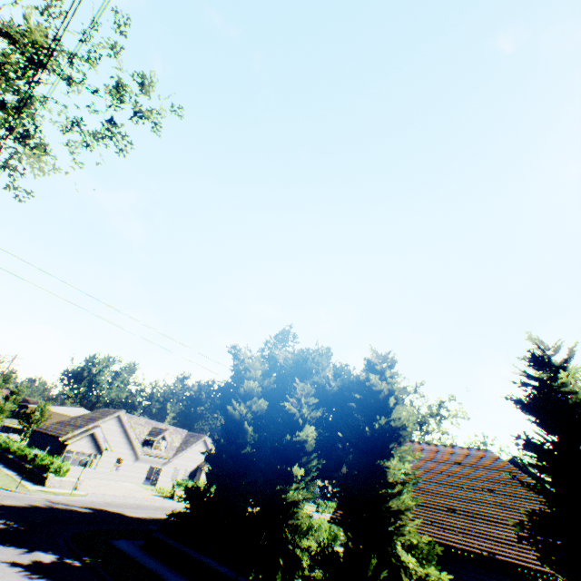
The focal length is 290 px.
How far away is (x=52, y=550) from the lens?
41.1 ft

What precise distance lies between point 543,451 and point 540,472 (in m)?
0.69

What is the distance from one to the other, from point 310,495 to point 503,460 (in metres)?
10.4

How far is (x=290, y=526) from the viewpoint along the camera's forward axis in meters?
12.6

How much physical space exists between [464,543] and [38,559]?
16.7 m

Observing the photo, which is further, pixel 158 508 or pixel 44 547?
pixel 158 508

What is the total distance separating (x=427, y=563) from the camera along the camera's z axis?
962 cm

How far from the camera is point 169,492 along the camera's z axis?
121 ft

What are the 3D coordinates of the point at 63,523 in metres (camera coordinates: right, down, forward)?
(-12.71, 13.01, 16.23)

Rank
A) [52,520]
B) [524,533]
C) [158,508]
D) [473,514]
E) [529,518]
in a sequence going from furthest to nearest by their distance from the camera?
[158,508] > [52,520] > [473,514] > [524,533] > [529,518]

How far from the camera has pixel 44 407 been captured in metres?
53.8

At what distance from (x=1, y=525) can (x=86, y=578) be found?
7132 mm

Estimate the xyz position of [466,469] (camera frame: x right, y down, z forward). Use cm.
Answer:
(920, 939, 1522)

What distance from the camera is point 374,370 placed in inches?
567

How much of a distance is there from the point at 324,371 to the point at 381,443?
31.2 feet

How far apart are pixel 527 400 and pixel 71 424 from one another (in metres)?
46.9

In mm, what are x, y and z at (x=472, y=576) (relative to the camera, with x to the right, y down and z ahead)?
(6775, 10660, 10812)

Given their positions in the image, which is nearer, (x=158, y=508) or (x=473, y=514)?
(x=473, y=514)

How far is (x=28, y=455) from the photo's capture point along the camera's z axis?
29.1 meters

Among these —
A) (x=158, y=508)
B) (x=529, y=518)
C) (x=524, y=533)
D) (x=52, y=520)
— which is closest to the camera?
(x=529, y=518)

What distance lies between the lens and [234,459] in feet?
51.2

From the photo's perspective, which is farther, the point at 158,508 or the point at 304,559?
the point at 158,508

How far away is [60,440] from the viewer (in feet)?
107
